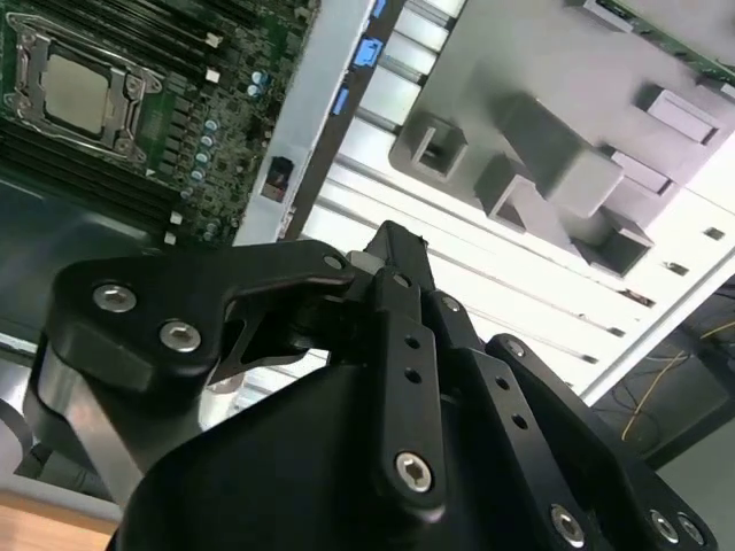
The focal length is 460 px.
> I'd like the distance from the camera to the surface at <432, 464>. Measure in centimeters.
6.8
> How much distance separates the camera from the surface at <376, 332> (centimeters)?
9.8
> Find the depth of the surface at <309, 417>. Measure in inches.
3.0
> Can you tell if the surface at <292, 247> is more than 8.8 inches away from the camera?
No
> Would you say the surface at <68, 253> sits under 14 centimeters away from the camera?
No
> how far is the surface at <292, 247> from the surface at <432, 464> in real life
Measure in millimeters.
64
